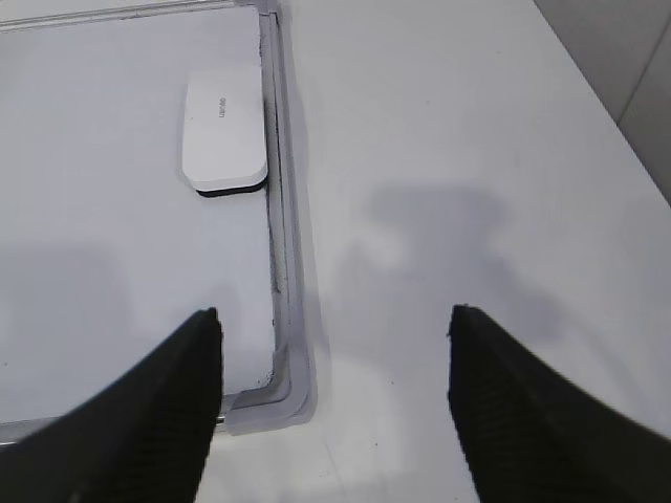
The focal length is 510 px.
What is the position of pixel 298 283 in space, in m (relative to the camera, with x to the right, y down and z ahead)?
(-0.027, 0.035, 0.349)

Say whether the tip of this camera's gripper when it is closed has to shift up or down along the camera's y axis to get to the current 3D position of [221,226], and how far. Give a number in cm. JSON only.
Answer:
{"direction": "up", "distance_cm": 2.9}

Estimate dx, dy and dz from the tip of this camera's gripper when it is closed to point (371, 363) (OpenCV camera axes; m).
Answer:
(0.022, 0.056, 0.200)

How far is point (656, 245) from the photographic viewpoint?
359 mm

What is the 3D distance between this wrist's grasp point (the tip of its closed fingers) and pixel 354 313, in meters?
0.222

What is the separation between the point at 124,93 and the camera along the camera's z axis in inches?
18.66

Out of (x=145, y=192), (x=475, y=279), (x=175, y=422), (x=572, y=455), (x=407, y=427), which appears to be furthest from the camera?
(x=145, y=192)

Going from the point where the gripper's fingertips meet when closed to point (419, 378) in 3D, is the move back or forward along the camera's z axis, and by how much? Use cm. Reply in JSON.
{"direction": "forward", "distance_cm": 19.3}

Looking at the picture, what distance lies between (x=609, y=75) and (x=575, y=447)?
1.780 feet

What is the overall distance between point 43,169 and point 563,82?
45.0 centimetres

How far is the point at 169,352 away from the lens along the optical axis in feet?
0.311

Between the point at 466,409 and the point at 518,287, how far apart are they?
0.841ft

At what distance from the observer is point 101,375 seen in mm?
317

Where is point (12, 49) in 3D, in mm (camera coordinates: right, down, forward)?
(-330, -185, 524)

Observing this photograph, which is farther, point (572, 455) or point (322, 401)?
point (322, 401)

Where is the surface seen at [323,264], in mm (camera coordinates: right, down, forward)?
(-10, 23, 363)

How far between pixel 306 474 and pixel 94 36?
47.4 centimetres

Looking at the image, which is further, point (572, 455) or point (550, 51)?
point (550, 51)

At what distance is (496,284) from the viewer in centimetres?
34.8

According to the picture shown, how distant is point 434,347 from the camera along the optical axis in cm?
32.5

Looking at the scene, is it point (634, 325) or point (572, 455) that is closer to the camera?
point (572, 455)

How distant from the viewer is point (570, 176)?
0.399 m

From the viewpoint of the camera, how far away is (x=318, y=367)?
0.321 meters

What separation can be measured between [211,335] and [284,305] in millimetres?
226

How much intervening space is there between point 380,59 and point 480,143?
0.459ft

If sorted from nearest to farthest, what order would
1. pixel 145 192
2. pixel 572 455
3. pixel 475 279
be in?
pixel 572 455
pixel 475 279
pixel 145 192

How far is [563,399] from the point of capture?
0.263 ft
